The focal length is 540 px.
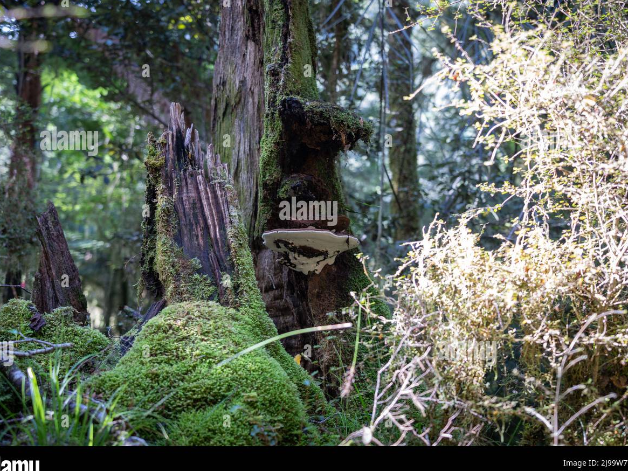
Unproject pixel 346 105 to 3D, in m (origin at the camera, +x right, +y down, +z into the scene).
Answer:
(0.51, -2.01, 8.35)

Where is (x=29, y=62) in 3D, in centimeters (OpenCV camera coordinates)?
(-510, -310, 959)

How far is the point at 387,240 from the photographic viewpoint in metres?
8.09

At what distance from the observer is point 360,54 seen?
8.18m

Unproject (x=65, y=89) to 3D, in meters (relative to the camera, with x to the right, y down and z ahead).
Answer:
(-6.26, -3.69, 13.47)

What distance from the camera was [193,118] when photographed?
965cm

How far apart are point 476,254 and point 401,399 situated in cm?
111

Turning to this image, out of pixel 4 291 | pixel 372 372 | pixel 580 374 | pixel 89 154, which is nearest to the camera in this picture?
pixel 580 374

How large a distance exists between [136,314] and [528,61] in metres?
4.36

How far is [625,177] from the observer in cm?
312

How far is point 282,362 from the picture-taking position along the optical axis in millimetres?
3713

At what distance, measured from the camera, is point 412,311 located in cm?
313

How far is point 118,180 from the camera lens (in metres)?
12.1

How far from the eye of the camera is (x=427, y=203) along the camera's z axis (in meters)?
8.34

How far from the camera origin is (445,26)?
10.9 ft

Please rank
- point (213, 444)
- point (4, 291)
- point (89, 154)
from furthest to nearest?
point (89, 154)
point (4, 291)
point (213, 444)

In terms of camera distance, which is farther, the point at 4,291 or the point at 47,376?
the point at 4,291

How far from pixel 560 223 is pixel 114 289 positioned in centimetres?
842

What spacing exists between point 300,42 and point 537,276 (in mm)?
2995

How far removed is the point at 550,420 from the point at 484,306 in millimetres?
806

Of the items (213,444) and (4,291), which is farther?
(4,291)

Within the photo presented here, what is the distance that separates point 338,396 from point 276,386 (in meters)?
1.18

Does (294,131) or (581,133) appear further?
(294,131)
